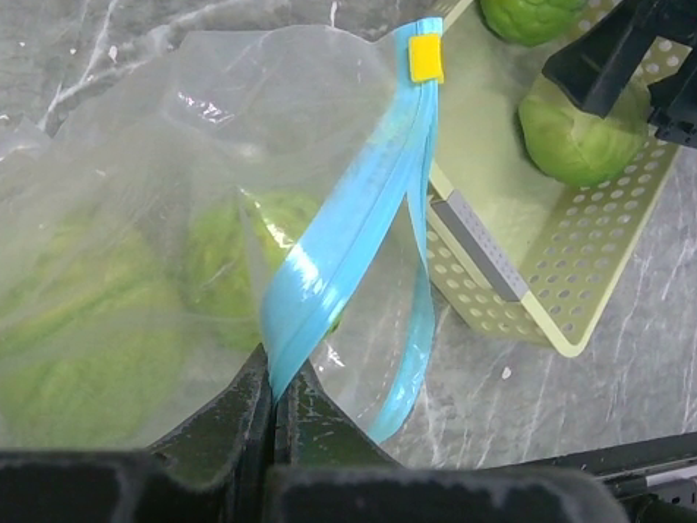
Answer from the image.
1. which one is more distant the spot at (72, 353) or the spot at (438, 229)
The spot at (438, 229).
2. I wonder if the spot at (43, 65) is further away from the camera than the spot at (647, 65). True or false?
False.
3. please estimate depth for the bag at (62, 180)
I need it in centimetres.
27.3 cm.
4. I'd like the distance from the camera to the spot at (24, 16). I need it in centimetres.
26.9 cm.
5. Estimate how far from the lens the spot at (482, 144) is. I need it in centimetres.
44.7 cm.
